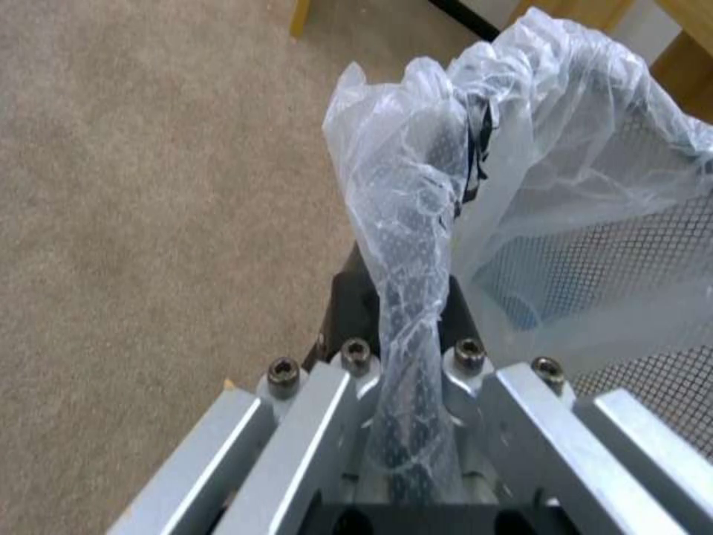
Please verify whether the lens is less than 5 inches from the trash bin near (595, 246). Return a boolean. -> False
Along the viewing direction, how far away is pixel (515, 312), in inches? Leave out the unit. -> 8.3
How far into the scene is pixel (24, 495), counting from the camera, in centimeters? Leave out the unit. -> 30.2
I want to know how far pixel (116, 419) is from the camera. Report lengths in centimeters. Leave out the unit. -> 35.2
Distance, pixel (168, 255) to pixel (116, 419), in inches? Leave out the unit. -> 6.2
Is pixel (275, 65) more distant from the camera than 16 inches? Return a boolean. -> True
